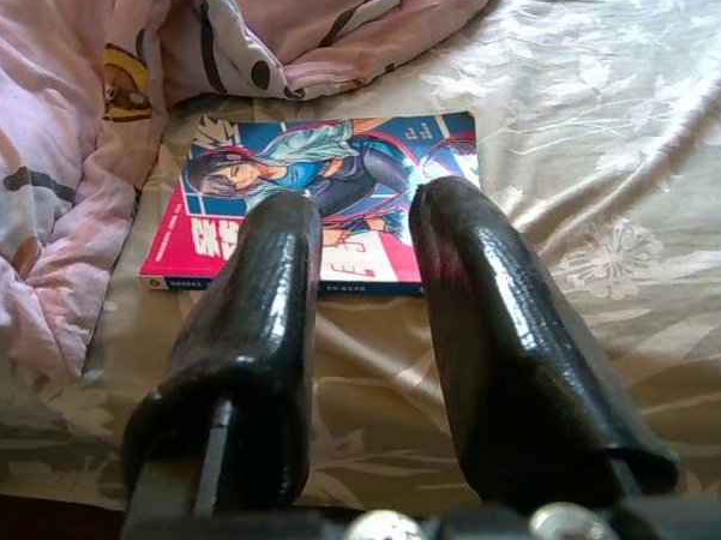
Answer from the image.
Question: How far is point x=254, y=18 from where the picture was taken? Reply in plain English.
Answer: The depth of point x=254, y=18 is 378 mm.

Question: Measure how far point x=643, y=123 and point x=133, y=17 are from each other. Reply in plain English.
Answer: The vector from point x=643, y=123 to point x=133, y=17 has a length of 379 mm.

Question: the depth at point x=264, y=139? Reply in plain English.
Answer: Point x=264, y=139 is at a depth of 361 mm.

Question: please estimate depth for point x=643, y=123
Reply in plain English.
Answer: The z-distance from the camera to point x=643, y=123 is 355 mm.

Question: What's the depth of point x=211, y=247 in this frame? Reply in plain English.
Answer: Point x=211, y=247 is at a depth of 302 mm.

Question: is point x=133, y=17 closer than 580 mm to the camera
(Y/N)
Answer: Y

